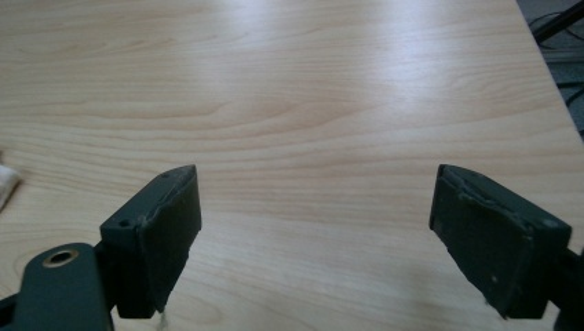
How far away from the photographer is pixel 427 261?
0.121 metres

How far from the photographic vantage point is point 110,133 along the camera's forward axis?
0.216 m

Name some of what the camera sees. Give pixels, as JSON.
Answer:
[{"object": "sock", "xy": [7, 182]}]

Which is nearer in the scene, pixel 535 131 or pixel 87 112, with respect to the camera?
pixel 535 131

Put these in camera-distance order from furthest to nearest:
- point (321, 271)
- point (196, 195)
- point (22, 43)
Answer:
1. point (22, 43)
2. point (321, 271)
3. point (196, 195)

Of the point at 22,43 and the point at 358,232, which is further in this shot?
the point at 22,43

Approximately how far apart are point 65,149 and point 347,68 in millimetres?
211

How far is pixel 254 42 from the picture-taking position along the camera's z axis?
26.1 centimetres

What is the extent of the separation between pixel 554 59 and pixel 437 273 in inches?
56.86

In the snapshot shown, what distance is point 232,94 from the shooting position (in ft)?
0.716

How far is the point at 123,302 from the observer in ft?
0.223

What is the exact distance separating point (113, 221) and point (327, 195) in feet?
0.334

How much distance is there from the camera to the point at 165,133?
20.4 centimetres

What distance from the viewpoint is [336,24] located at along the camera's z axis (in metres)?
0.254

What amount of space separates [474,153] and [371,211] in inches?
2.42

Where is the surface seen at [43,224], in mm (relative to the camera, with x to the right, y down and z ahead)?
(-144, 34, 173)

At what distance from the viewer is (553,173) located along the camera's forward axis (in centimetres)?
13.5

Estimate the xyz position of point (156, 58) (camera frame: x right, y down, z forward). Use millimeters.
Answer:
(-126, -99, 277)
